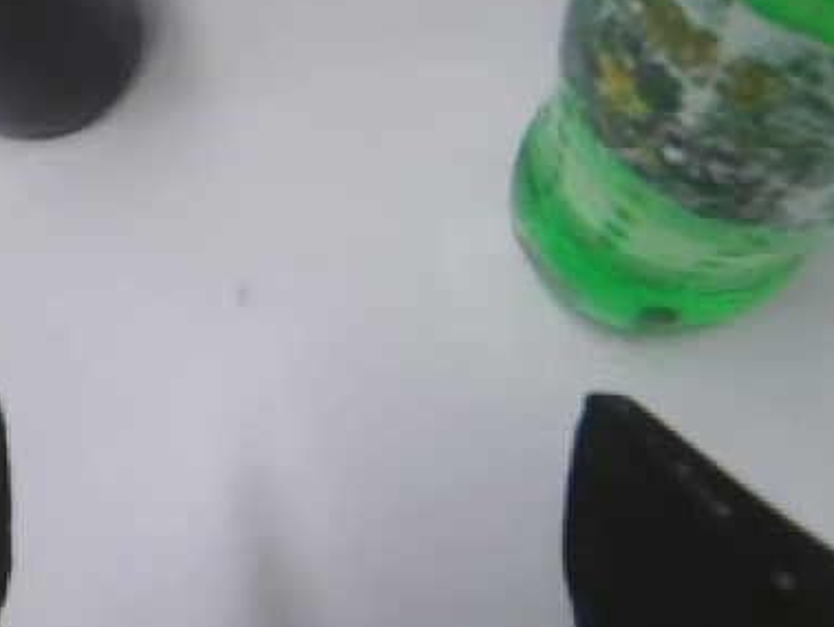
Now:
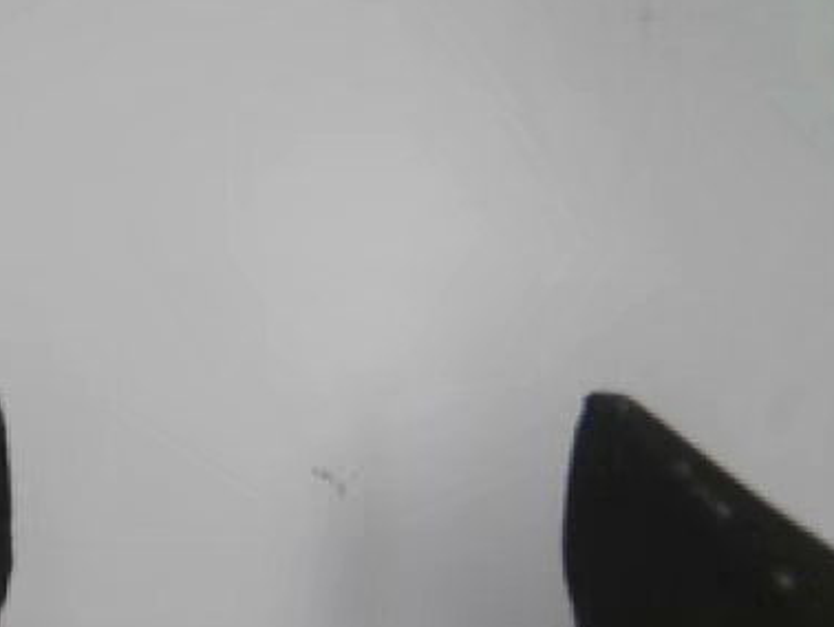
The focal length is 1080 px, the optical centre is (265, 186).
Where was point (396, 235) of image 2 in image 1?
out of view
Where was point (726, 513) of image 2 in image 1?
on the gripper
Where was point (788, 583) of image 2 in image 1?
on the gripper
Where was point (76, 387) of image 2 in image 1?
out of view
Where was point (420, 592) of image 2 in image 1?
out of view
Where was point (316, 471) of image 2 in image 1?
out of view
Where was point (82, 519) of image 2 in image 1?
out of view
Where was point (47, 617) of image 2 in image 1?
out of view
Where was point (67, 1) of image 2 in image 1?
out of view
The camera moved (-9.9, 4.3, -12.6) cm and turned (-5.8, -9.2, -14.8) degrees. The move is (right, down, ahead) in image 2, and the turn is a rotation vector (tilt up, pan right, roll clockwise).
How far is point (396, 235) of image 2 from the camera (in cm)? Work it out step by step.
In image 1: out of view, so can't triangulate
Depth by eye ≈ 36.5 cm
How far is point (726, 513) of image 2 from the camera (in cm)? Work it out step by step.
In image 1: it moves with the camera, so can't triangulate
Depth by eye ≈ 9.1 cm
